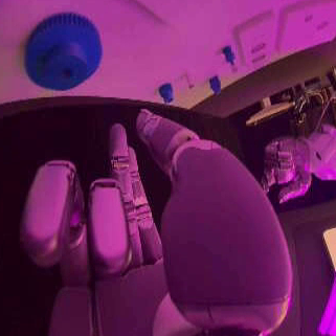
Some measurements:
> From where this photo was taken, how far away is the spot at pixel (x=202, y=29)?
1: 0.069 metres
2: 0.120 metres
2
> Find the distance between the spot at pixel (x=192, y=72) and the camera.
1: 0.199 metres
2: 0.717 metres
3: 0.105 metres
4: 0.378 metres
1
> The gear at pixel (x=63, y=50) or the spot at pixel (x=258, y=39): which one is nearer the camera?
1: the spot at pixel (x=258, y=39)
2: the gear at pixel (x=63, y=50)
2
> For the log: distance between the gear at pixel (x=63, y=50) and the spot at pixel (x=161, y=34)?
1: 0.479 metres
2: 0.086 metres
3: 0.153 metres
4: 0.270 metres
2
